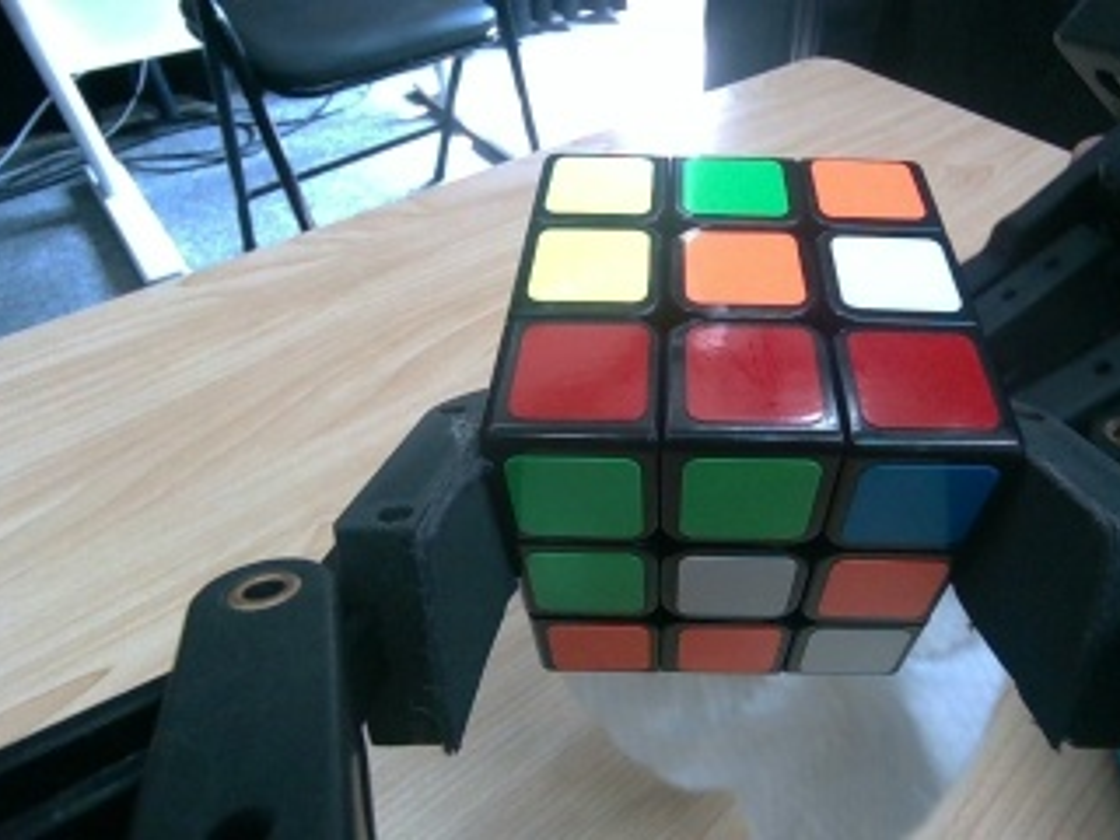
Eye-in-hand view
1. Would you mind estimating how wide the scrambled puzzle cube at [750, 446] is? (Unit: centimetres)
About 5 centimeters
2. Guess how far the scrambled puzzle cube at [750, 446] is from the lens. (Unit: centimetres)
About 7 centimeters
